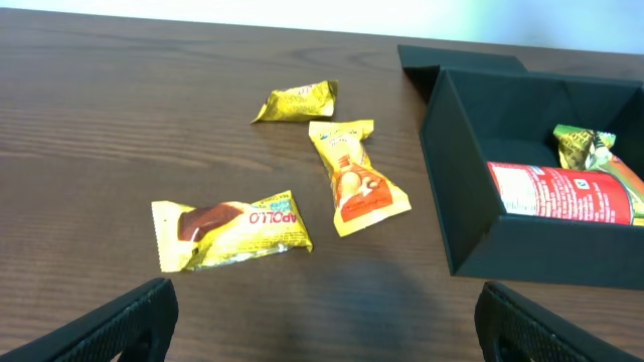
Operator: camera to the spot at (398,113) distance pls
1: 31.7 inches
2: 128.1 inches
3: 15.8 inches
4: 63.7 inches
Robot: 3
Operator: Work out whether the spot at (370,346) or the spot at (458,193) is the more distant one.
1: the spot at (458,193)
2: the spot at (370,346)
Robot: 1
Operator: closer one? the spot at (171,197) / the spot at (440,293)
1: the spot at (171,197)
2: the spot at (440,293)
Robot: 2
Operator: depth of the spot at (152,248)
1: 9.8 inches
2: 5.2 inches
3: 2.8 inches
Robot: 1
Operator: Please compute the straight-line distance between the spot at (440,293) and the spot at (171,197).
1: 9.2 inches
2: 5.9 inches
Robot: 1
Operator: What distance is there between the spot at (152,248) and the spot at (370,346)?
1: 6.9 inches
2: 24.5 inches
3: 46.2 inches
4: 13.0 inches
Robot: 1
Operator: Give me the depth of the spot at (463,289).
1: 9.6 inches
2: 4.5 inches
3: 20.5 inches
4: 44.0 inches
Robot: 1
